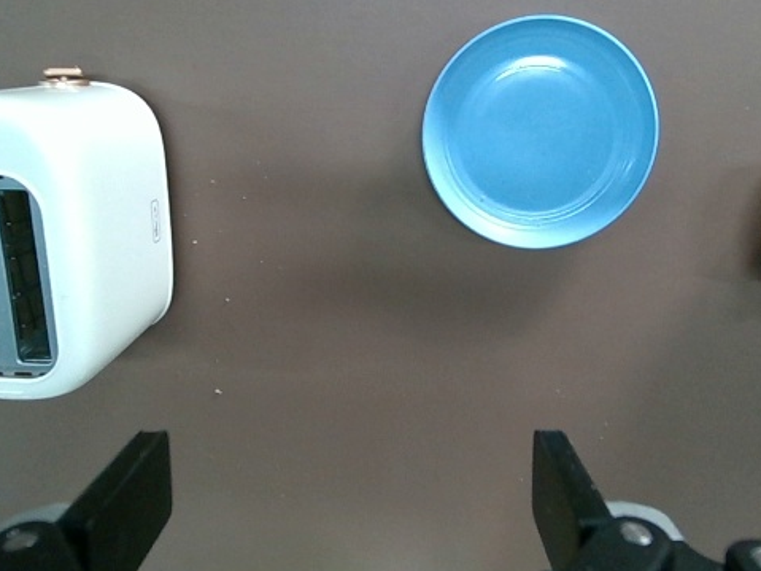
1. Side of the white toaster at (32, 188) with respect to the end effector: left or right?
A) right
B) left
B)
2. Estimate how much forward motion is left before the fingertips draw even with the white toaster at (32, 188).
A) 15.2 cm
B) 9.3 cm
C) 24.9 cm
D) 40.9 cm
C)
3. Gripper vs the white toaster at (32, 188) in the camera picture: move up or move down to point straight at it?
A) up
B) down
A)
